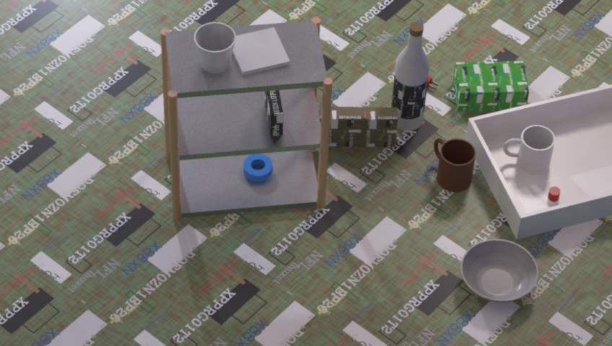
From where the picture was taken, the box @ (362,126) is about 4.1 meters away.
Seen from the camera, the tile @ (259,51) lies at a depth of 3.8 meters.
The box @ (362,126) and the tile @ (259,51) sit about 0.4 meters from each other.
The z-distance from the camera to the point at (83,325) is 3.8 meters.
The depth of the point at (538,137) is 4.1 meters.
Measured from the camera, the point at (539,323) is 3.9 meters away.
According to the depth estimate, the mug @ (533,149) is 4.1 meters from the camera.
